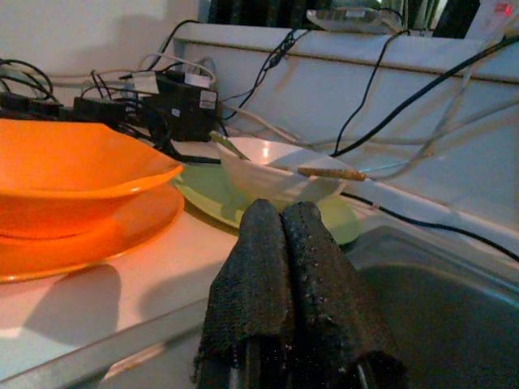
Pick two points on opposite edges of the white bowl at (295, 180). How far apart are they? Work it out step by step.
True size ≈ 12.4 cm
Opposite edges: (221, 159), (338, 192)
Size in the image = √((338 - 221)² + (192 - 159)²) = 122 px
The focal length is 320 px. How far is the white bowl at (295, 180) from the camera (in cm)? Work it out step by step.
Distance = focal length × true size / size in the image = 320 × 12.4 / 122 = 32.5 cm
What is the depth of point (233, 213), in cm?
33.9
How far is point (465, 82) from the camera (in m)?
0.365
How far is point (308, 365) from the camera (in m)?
0.058
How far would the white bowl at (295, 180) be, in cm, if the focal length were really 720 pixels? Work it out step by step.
Distance = focal length × true size / size in the image = 720 × 12.4 / 122 = 73.2 cm
